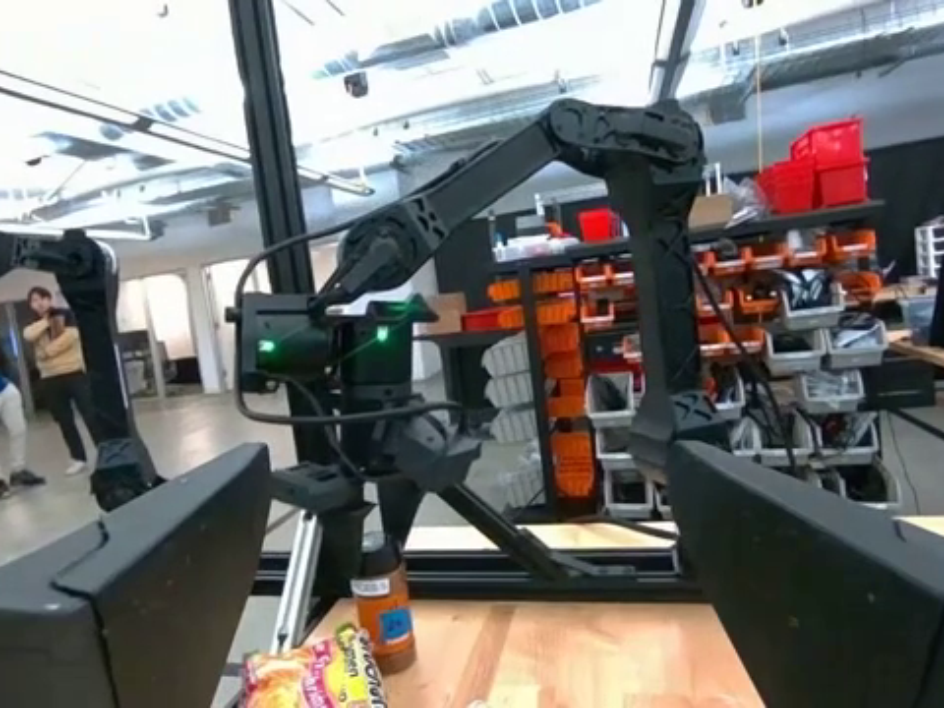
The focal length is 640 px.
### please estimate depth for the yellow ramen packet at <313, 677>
44.0cm

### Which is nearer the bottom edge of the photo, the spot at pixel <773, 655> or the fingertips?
The spot at pixel <773, 655>

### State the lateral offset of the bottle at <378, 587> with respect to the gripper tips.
Left by 3.4cm

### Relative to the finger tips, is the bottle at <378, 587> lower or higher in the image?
Lower

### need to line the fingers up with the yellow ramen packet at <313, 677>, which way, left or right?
Left

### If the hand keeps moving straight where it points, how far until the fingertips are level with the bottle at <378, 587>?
32.3cm

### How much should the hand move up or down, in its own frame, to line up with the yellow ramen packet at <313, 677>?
Down by 30.8cm

